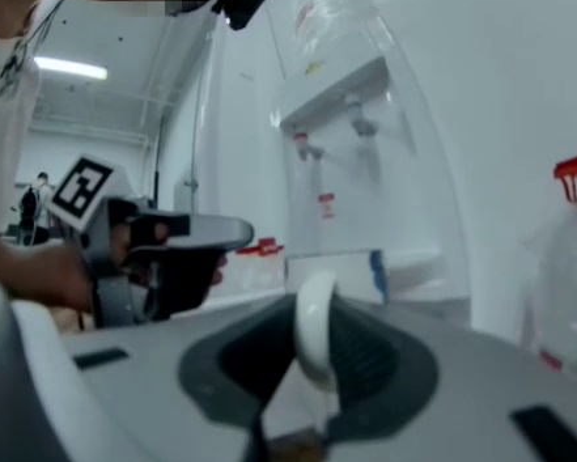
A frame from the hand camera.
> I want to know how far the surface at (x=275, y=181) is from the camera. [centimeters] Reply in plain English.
78.9 cm or so.
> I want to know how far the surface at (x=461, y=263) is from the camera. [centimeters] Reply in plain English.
16.8 cm or so.
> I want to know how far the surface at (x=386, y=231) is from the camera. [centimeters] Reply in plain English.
25.6 cm or so.
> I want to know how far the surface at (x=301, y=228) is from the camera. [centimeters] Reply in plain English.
36.7 cm or so.
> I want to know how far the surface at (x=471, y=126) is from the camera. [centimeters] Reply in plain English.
18.8 cm or so.
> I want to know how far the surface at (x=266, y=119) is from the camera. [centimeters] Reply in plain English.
82.9 cm or so.
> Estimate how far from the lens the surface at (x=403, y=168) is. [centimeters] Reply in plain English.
The camera is 22.7 cm from the surface at (x=403, y=168).
